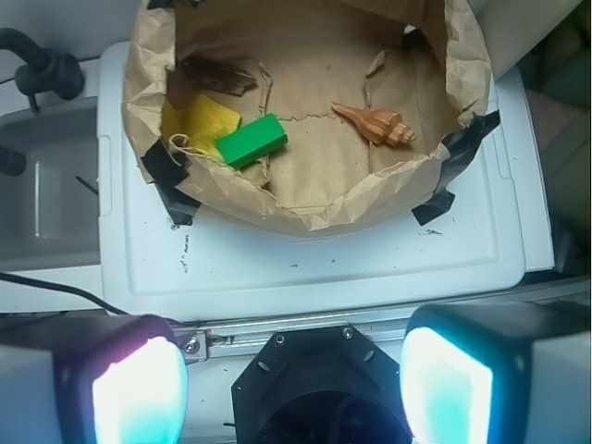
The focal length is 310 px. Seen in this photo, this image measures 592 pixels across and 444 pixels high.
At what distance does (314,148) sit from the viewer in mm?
300

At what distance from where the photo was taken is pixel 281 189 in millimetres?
295

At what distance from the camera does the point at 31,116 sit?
0.326 metres

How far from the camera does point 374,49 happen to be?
0.302 meters

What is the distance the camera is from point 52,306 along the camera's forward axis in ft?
0.983

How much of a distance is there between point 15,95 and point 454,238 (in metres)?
0.515

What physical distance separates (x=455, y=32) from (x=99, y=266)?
1.195ft

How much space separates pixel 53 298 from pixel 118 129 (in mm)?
189

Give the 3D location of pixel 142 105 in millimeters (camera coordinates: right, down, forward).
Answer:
(-87, -76, 188)

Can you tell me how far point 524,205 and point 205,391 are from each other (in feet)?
1.191

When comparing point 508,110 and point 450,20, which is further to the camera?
point 508,110

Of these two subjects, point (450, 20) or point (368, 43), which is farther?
point (368, 43)

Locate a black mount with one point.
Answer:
[319, 388]

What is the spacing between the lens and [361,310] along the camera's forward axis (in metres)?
0.287

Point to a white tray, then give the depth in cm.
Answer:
(323,268), 29.1 cm

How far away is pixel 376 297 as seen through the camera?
0.941 feet

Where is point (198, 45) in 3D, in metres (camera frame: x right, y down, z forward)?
(-0.080, -0.175, 0.286)

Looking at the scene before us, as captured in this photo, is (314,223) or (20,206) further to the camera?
(20,206)

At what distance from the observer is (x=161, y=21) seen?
191mm

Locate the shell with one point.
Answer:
(377, 124)
